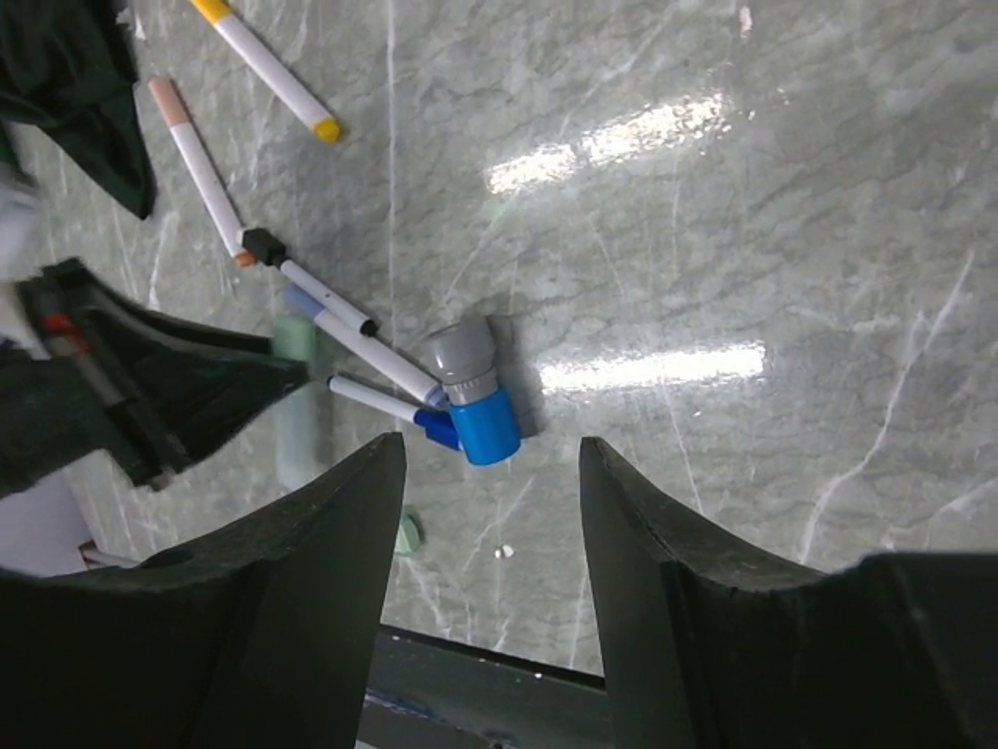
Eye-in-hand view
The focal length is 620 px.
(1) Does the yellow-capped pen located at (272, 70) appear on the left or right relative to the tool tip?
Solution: left
